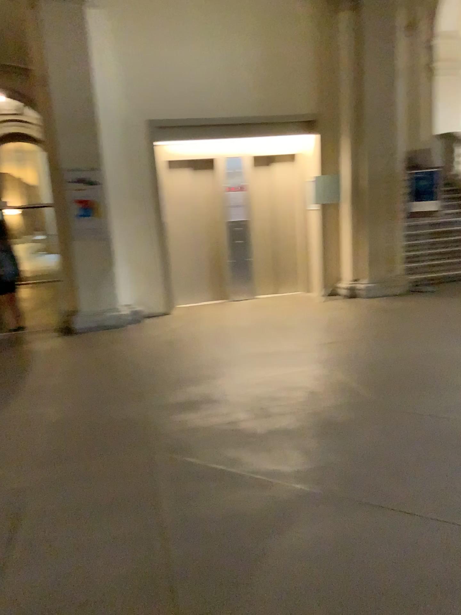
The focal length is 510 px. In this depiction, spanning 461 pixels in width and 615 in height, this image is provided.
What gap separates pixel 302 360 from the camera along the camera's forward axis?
489 centimetres

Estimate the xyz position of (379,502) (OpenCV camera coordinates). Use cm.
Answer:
(76, 102, 258)

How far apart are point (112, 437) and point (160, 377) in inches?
47.6

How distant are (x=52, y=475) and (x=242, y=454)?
45.1 inches

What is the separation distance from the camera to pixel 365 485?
273cm

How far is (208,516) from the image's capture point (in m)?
2.56

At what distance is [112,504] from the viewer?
2715mm

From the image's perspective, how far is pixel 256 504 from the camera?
2631 mm

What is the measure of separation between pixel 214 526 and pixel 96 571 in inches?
22.5

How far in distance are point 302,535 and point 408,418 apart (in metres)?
1.45

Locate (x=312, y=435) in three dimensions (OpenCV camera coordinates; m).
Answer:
(0.54, 0.88, 3.35)

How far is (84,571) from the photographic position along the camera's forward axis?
2.23 meters

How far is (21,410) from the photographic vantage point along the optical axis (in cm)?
405

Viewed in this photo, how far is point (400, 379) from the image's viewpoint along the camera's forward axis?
4188 millimetres

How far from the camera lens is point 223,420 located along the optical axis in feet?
12.1

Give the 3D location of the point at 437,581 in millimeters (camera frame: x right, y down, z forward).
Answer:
(835, 1128, 2055)
